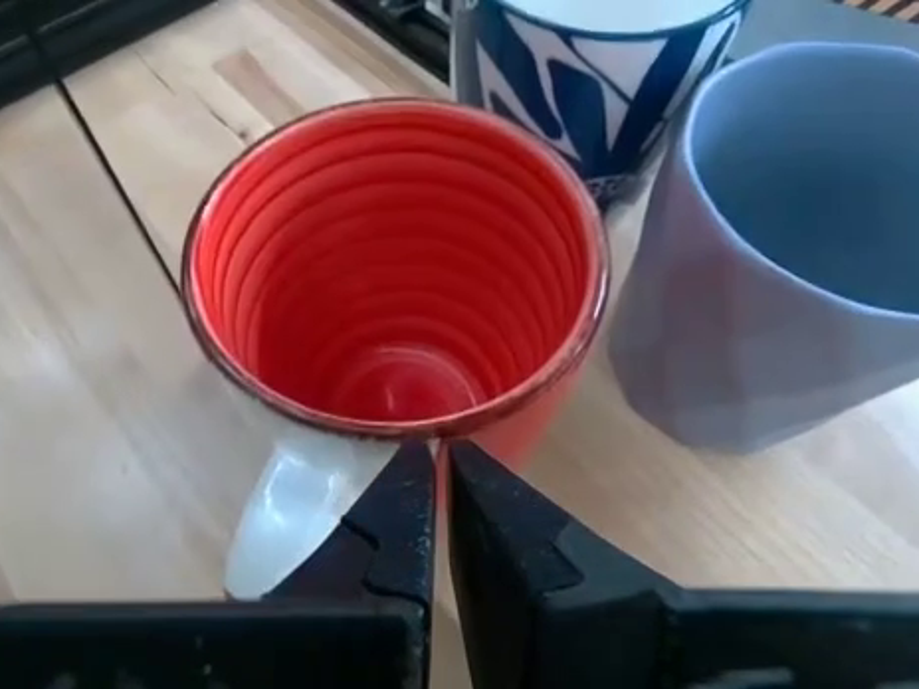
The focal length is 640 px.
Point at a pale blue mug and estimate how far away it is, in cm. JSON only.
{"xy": [779, 355], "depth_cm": 15.2}
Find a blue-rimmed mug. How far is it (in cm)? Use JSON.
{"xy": [587, 70], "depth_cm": 16.7}
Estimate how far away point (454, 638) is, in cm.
23.1
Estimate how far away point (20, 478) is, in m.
0.266
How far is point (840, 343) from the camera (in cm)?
14.0
